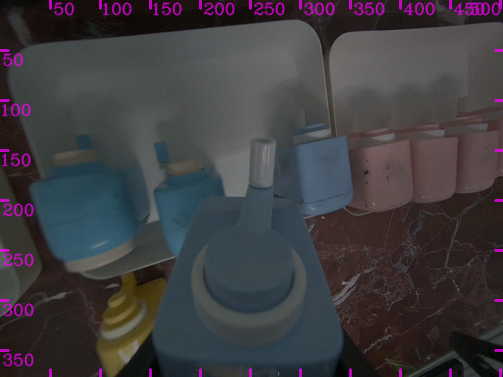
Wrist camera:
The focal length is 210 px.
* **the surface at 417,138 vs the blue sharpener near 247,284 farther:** the surface at 417,138
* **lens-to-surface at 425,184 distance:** 22.3 cm
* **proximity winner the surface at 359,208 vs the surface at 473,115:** the surface at 359,208
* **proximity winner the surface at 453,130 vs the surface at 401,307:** the surface at 453,130
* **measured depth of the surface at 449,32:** 26.1 cm
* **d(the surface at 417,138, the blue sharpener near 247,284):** 25.1 cm
